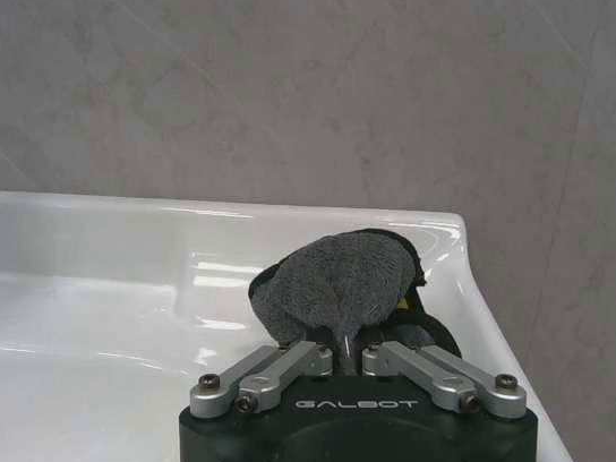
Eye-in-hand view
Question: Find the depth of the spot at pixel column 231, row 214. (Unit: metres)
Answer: 0.365m.

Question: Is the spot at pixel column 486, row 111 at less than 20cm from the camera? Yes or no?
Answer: No.

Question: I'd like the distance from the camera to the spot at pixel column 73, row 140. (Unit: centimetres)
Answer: 37.4cm.

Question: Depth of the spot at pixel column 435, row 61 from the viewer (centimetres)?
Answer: 32.5cm.

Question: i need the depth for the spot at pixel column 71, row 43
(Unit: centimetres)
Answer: 34.8cm.

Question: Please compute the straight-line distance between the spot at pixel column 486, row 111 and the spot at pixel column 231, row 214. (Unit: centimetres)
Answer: 21.5cm.

